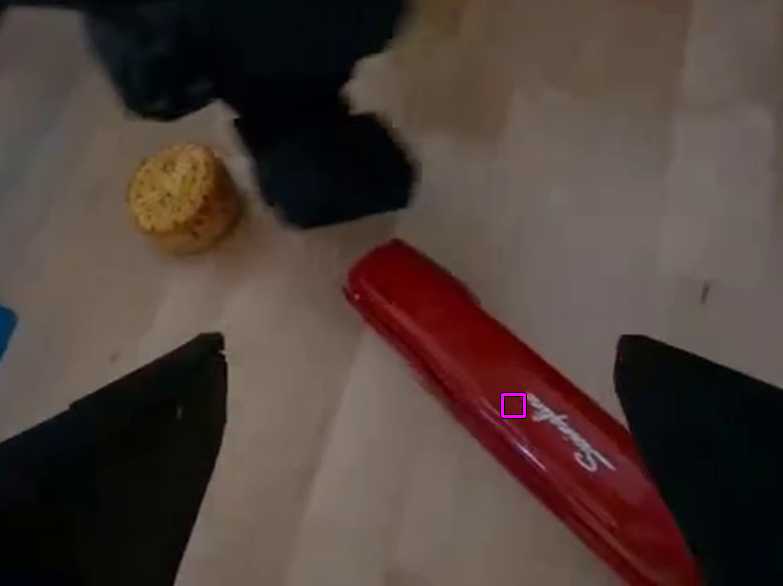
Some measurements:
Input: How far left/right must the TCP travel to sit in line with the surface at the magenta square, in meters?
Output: right 0.044 m
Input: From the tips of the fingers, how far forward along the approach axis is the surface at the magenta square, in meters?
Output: 0.093 m
